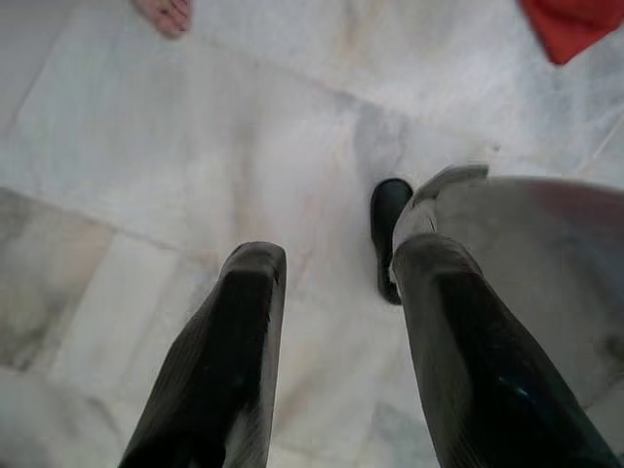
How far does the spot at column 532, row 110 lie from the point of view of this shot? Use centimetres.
I'd say 57.7 centimetres.
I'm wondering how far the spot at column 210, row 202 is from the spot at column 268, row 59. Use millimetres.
Straight line: 228 millimetres.
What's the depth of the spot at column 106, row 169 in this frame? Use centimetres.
The spot at column 106, row 169 sits about 60.2 centimetres away.
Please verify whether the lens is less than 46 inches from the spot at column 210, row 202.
yes
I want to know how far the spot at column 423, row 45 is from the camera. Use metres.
0.568 metres from the camera.
